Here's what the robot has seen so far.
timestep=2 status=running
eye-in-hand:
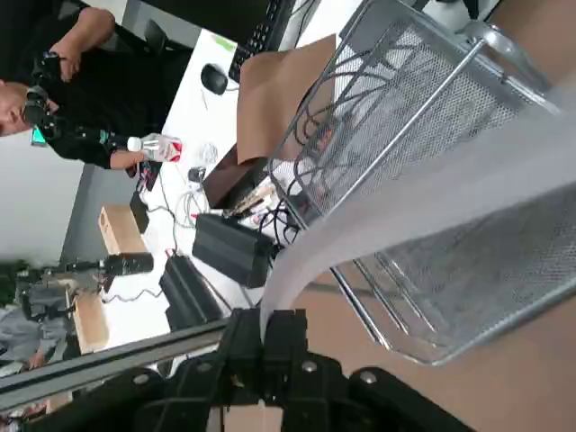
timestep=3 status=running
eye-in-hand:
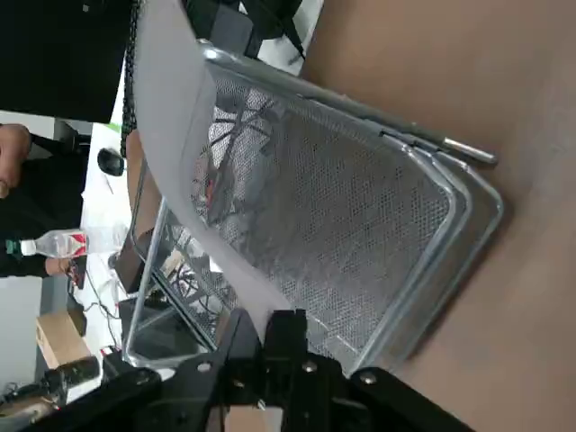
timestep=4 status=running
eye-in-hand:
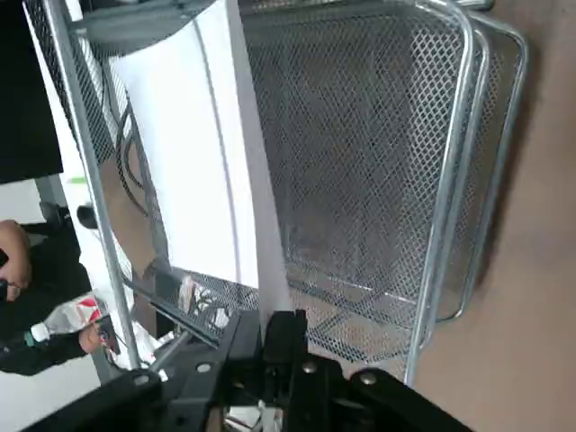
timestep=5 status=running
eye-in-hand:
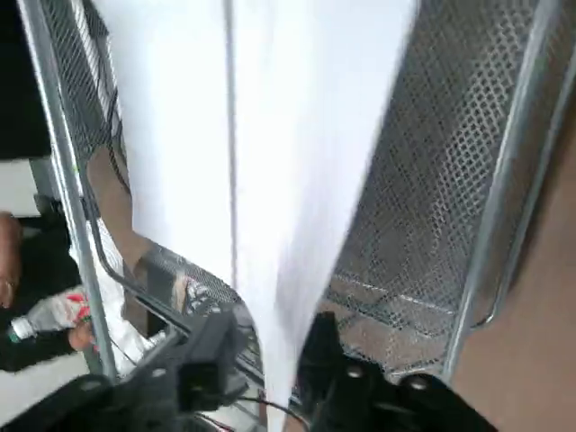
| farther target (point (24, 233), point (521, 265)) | Point (24, 233). |
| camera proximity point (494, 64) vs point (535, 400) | Point (494, 64). |
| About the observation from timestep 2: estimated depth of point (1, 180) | 395.2 cm. |
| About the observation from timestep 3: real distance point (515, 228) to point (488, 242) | 2.9 cm. |
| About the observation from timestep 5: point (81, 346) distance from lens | 142.4 cm. |
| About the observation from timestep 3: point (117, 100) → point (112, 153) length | 14.0 cm. |
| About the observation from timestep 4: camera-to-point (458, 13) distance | 15.3 cm. |
